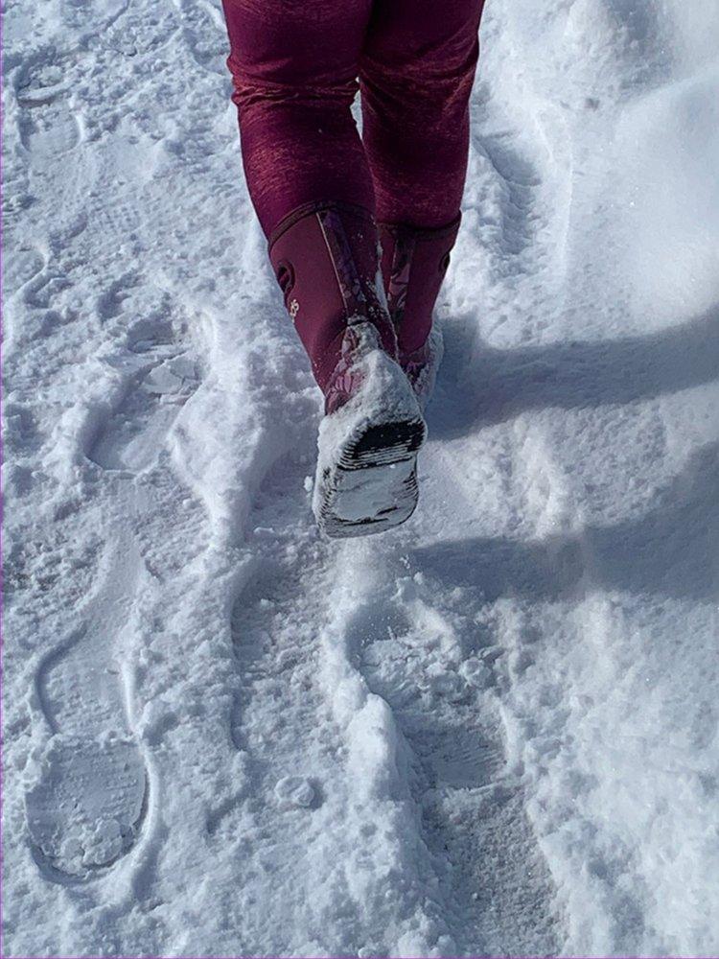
Question: I'd like the real length of the burgundy boot at (350, 367), please. Answer in meters. Answer in JSON.
Answer: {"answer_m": 0.28}

